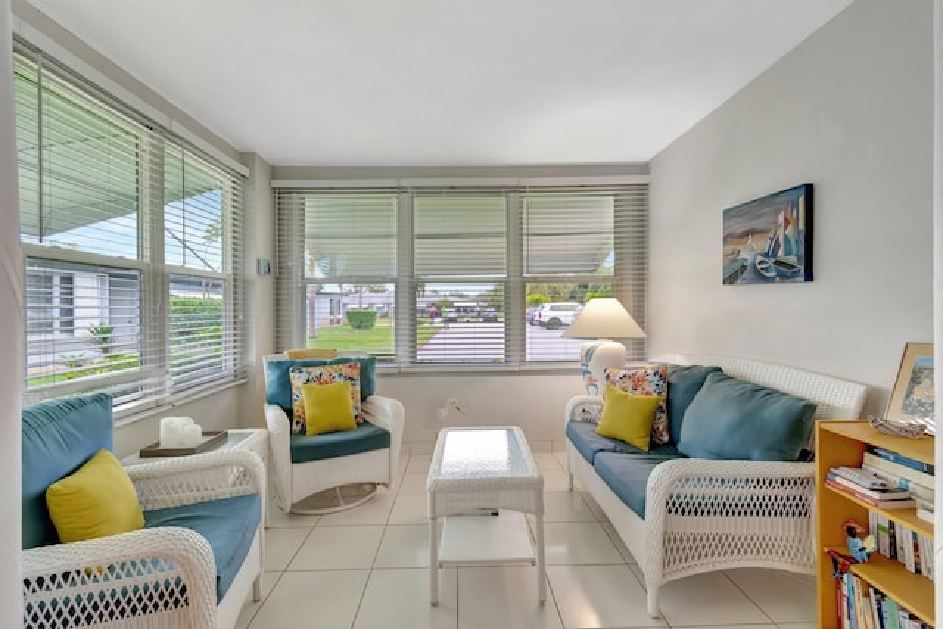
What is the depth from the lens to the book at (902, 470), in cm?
137.0
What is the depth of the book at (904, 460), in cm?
135.6
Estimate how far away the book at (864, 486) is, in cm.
134.2
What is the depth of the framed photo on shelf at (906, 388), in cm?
146.3
